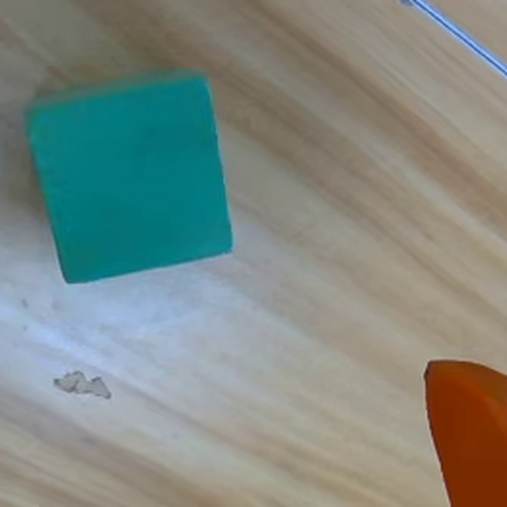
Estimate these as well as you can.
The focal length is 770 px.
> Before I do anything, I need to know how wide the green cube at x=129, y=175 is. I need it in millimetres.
approximately 40 mm
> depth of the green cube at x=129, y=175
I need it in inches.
approximately 6.6 in
